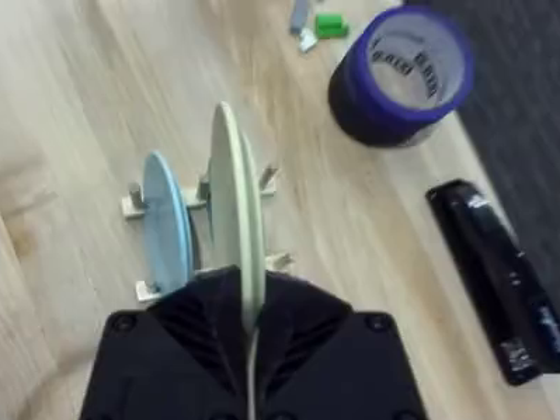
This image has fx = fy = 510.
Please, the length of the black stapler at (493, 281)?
16.9 cm
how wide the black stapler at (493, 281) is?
5.7 cm
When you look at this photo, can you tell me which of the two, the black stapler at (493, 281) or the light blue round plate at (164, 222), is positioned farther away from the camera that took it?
The black stapler
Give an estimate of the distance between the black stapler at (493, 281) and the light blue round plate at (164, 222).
27.6 cm
